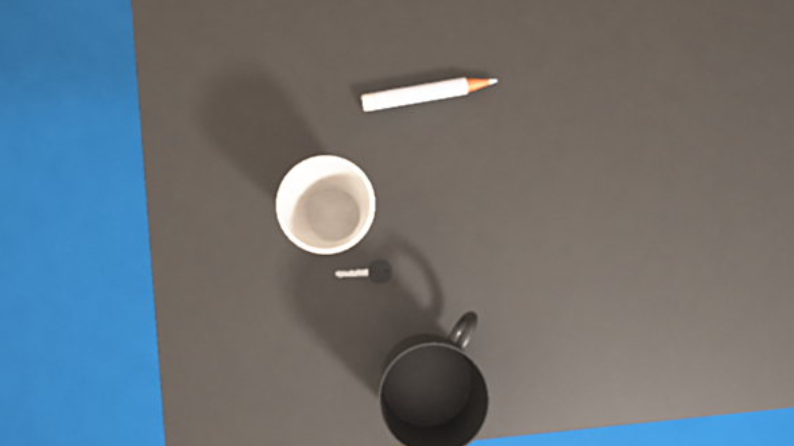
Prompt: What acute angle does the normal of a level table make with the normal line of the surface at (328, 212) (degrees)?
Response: 0 degrees

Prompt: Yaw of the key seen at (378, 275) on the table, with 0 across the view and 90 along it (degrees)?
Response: 3 degrees

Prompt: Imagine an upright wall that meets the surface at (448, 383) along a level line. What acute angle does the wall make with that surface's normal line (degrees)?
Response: 0 degrees

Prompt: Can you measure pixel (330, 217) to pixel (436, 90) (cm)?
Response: 16.6 cm

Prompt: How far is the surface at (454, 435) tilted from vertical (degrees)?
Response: 0 degrees

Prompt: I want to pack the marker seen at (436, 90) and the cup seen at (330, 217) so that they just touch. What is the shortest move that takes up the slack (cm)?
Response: 7.9 cm

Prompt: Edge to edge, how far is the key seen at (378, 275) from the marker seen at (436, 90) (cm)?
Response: 15.2 cm

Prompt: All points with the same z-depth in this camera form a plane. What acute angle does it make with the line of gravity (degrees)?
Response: 84 degrees

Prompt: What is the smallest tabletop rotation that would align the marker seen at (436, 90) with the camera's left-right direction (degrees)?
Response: 10 degrees

